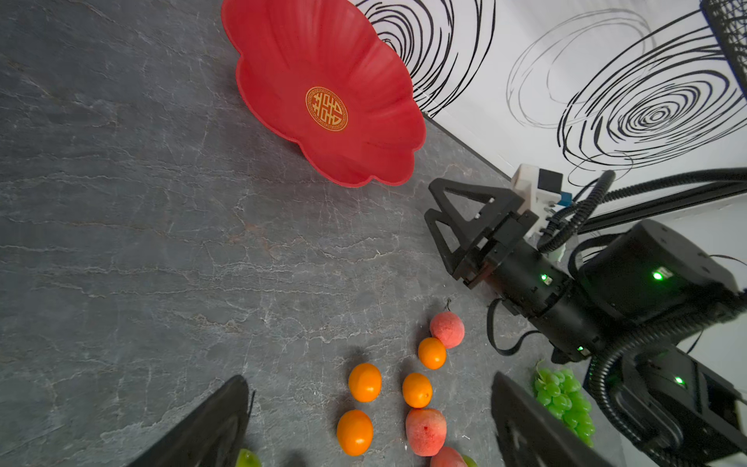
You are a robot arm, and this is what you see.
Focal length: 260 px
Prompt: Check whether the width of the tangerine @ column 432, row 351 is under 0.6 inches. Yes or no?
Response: No

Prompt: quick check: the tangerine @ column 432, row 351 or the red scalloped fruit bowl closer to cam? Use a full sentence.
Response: Looking at the tangerine @ column 432, row 351 and the red scalloped fruit bowl, what sits nearer the lens is the tangerine.

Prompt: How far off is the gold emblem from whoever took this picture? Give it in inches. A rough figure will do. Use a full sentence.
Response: Looking through the camera, the gold emblem is about 14 inches away.

